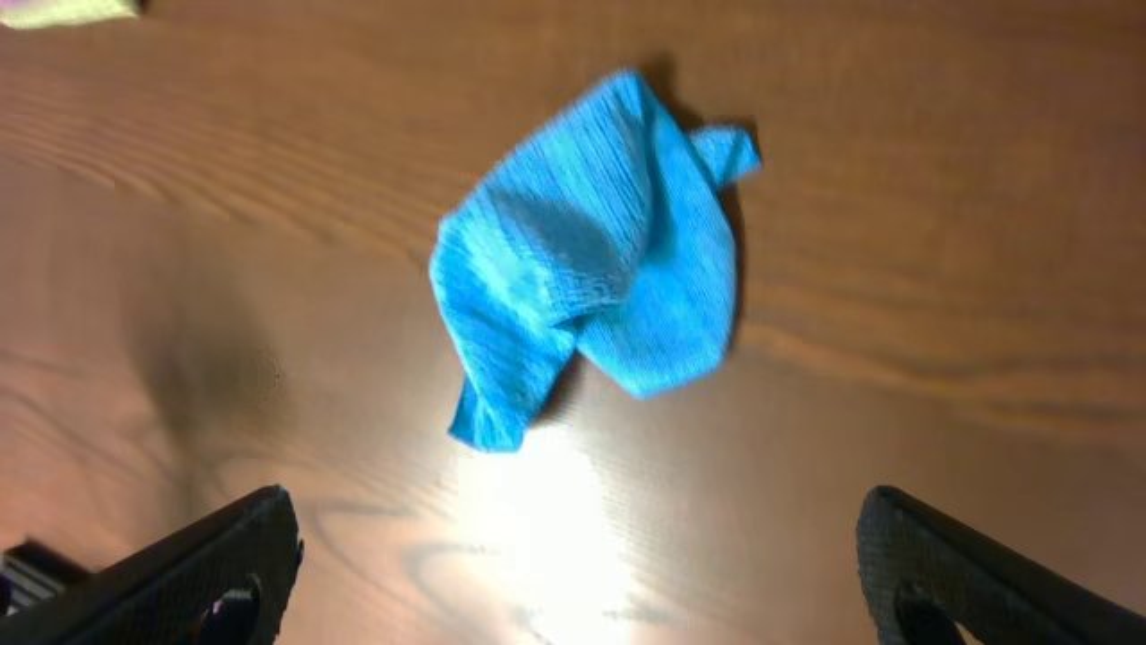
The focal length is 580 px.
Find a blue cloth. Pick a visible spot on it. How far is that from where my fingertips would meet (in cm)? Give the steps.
Where the fingertips would meet: pixel (566, 533), depth: about 9.5 cm
Blue cloth: pixel (582, 266), depth: about 31.5 cm
Ahead = object depth - fingertip depth = 31.5 - 9.5 = 22.0 cm
Right of the fingertips: about 0.8 cm
Down from the fingertips: about -6.4 cm
Straight-line distance = sqrt(ahead^2 + right^2 + down^2) = sqrt(22.0^2 + 0.8^2 + (-6.4)^2) = 22.9 cm
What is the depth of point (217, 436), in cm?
49.2
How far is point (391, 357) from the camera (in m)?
0.423
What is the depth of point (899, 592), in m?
0.085
